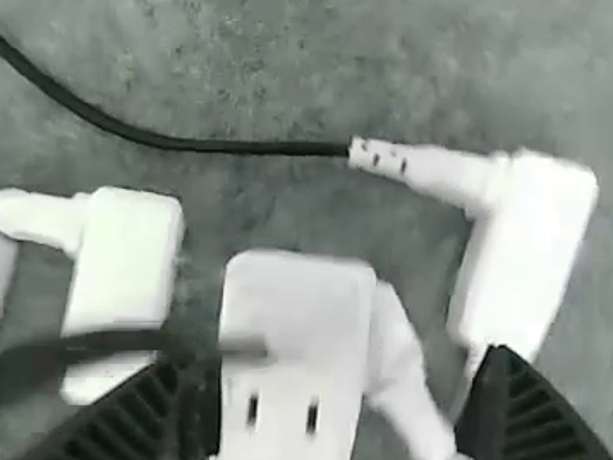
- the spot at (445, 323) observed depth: 211 millimetres
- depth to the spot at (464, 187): 196 millimetres
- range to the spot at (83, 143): 205 millimetres
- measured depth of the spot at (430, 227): 213 millimetres
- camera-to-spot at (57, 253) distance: 201 millimetres
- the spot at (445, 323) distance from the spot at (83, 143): 108 millimetres
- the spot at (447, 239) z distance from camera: 213 millimetres
